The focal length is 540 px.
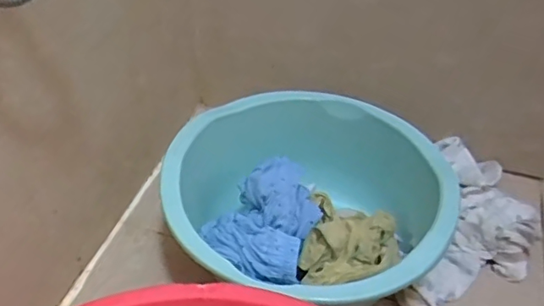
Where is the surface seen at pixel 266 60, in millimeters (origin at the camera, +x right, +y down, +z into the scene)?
(-11, -163, 952)

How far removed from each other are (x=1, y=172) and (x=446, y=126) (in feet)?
2.300

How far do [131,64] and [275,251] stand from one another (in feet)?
1.115

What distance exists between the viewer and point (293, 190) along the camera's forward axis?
2.368 ft

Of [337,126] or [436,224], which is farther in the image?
[337,126]

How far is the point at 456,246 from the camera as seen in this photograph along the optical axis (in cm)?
79.3

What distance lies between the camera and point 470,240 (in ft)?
2.617

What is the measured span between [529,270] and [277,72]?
51.7 cm

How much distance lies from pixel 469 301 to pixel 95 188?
53.9cm

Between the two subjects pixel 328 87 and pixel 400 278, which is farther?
pixel 328 87

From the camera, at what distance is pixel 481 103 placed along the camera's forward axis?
34.89 inches

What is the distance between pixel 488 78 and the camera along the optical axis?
2.804 ft

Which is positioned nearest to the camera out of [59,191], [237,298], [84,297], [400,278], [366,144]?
[237,298]

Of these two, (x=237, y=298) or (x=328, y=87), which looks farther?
(x=328, y=87)

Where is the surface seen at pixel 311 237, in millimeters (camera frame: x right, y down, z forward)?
(49, 104, 670)

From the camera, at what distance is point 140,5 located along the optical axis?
756 mm

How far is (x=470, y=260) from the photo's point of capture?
30.95 inches

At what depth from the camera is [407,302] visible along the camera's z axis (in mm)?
724

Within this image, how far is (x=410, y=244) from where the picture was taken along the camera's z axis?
0.784m

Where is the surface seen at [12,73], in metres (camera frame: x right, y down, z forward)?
(-0.266, -0.082, 0.551)

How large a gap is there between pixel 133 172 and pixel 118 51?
203 millimetres

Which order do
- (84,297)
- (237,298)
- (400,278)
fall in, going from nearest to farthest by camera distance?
1. (237,298)
2. (400,278)
3. (84,297)

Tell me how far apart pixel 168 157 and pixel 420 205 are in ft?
1.242
